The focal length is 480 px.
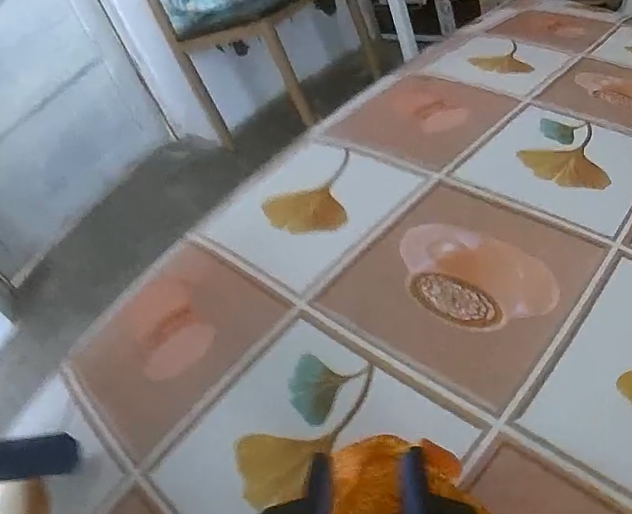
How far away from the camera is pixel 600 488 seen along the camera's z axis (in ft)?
0.373

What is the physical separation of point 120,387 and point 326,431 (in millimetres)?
105

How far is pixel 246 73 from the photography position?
4.689 feet

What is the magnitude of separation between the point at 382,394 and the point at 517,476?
5.6 centimetres

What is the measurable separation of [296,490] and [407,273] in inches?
3.93

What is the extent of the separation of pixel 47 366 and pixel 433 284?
4.000ft

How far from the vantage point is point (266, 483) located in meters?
0.152

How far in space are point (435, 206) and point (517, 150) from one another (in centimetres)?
6.4

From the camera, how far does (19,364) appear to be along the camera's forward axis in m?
1.156

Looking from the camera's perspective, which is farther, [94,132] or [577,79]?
[94,132]

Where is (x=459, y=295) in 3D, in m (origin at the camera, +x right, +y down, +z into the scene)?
(0.057, 0.014, 0.184)

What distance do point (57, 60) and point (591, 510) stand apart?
1.674 m

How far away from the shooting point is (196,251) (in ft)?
0.836

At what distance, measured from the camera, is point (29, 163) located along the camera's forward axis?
134.5 centimetres

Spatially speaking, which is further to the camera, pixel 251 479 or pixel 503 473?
pixel 251 479

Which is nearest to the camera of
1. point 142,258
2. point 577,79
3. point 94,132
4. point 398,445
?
point 398,445

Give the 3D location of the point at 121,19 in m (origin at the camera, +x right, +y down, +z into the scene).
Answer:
(-0.622, -0.781, 1.315)

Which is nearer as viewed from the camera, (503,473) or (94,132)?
(503,473)

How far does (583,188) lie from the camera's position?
20.7 centimetres

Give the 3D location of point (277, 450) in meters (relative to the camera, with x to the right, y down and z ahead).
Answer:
(-0.015, 0.068, 0.161)

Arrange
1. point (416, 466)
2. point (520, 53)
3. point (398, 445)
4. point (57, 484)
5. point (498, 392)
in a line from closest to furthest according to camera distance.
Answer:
1. point (416, 466)
2. point (398, 445)
3. point (498, 392)
4. point (57, 484)
5. point (520, 53)

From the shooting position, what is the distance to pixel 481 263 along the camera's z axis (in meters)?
0.193

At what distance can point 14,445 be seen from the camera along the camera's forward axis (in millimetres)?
159
